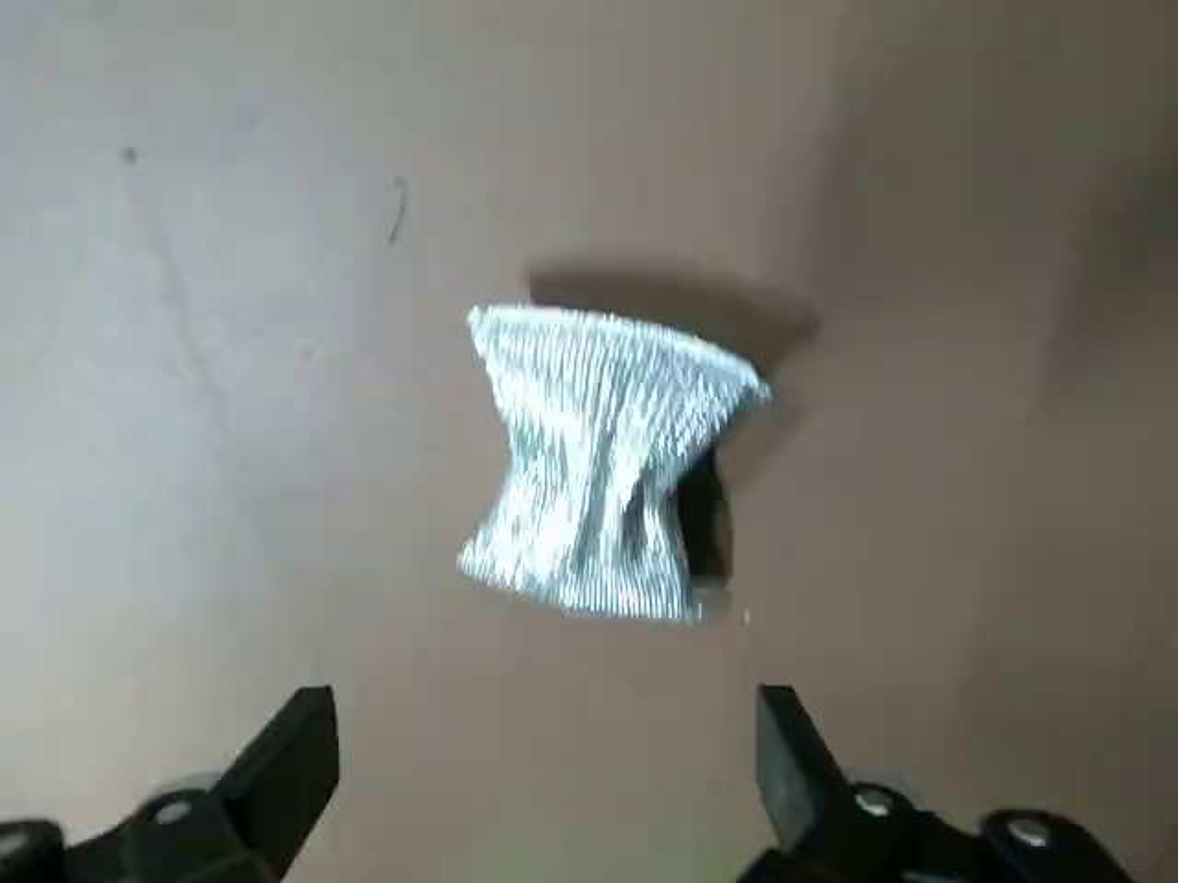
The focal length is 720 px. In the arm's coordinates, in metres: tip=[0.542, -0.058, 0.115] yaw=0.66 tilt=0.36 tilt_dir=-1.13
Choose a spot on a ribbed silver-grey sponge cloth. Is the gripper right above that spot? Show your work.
Ribbed silver-grey sponge cloth: pixel (599, 460)
Going straight down, the gripper lands at: (586, 495)
Error right in the image: about 0.004 m
Error up in the image: about 0.012 m
Image right, in the arm's axes = (cos(yaw), sin(yaw)) = (cos(0.66), sin(0.66)) = (0.790, 0.613)
Image up, in the arm's axes = (-sin(yaw), cos(yaw)) = (-0.613, 0.790)
Move = error right * image right + error up * image up = 0.004 * (0.790, 0.613) + 0.012 * (-0.613, 0.790) = (-0.004, 0.012) m
New position = tip + move = (0.542, -0.058) + (-0.004, 0.012) = (0.538, -0.046) m
Distance to move = sqrt((-0.004)^2 + 0.012^2) = 0.013 m
Lined up (within 0.02 m)? 0.013 < 0.02, so yes
